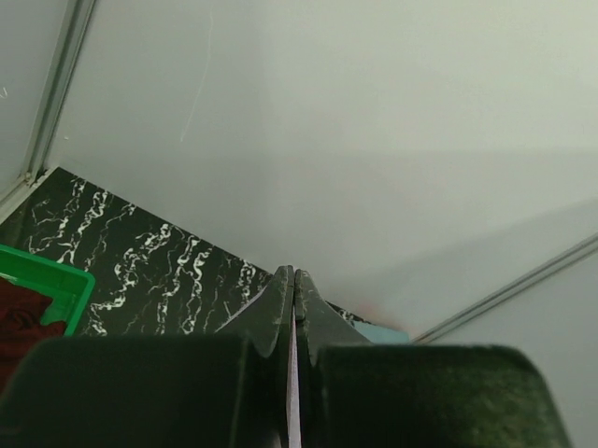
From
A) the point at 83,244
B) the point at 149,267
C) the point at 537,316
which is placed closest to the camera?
the point at 83,244

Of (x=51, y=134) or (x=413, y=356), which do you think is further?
(x=51, y=134)

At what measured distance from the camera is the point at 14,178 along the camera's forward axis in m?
0.743

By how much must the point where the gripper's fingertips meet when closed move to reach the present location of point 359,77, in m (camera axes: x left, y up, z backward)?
(-0.110, 0.295, -0.518)

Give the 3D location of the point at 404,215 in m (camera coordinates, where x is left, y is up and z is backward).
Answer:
(-0.251, 0.030, -0.881)

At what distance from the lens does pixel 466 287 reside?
1.052 meters

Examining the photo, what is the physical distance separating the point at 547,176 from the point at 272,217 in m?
0.629

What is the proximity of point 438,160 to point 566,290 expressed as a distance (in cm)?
51.5

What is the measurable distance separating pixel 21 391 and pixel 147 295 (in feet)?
2.599

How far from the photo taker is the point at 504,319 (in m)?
1.022

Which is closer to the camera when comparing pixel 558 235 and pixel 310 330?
pixel 310 330

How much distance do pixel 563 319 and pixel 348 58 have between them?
0.821 m

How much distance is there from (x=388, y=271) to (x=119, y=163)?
0.731 m

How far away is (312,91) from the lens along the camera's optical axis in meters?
0.687

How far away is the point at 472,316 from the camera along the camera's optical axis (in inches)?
43.14

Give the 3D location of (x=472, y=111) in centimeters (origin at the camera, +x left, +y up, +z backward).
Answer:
(-33.5, 22.6, -70.4)

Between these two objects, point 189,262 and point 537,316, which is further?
point 537,316

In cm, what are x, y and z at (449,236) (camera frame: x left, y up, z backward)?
(-38.0, -2.3, -92.4)

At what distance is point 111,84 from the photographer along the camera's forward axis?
0.686 m

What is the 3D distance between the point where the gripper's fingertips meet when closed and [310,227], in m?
0.766

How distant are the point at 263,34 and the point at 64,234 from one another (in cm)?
54.8

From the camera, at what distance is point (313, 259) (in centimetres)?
99.4

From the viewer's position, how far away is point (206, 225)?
92.3 cm

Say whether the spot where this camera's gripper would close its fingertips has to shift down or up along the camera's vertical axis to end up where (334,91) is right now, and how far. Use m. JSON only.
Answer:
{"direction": "up", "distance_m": 0.277}

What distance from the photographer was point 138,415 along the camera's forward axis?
0.030 m

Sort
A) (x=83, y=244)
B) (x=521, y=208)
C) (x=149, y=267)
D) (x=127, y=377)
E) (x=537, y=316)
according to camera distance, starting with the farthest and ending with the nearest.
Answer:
1. (x=537, y=316)
2. (x=521, y=208)
3. (x=149, y=267)
4. (x=83, y=244)
5. (x=127, y=377)

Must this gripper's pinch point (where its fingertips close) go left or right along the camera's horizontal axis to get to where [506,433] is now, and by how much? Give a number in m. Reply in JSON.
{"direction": "right", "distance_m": 0.019}
